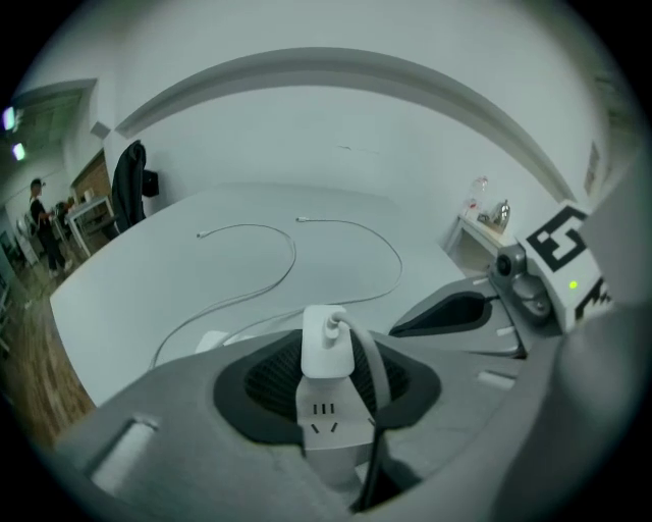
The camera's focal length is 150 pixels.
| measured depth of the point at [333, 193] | 76 cm |
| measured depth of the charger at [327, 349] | 10 cm |
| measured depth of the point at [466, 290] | 11 cm |
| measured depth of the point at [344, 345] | 10 cm |
